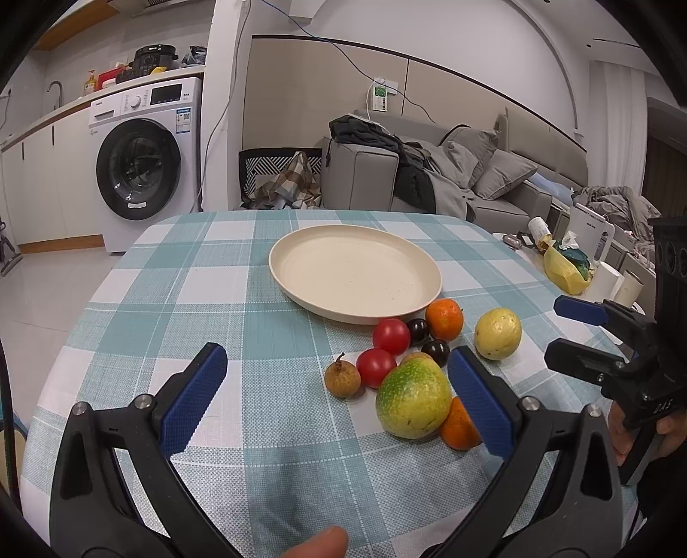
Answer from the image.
Not the pixel distance, the real one: how far is the green fruit at (413, 396) from the bare plate at (300, 283), in centimetres?
18.4
What's the distance to the spot at pixel (199, 302) from the camera position, in centimetres?
24.4
Looking at this photo, what's the depth of the spot at pixel (452, 159), in centimetres?
123.3
Check the photo: how much farther is the spot at pixel (149, 139) than the bare plate at (300, 283), in centimetres?
54.3
Can you tell how far the green fruit at (413, 396) is from the camera, in centimetres?
13.2
Please tell me the depth of the spot at pixel (412, 112) as seen from the camera. Answer in centimetres.
153.1
The spot at pixel (469, 137) is how far from the camera, in centimetres?
125.0
Which has the larger distance to the camera, the spot at pixel (297, 125) or the spot at pixel (470, 263)?
spot at pixel (297, 125)
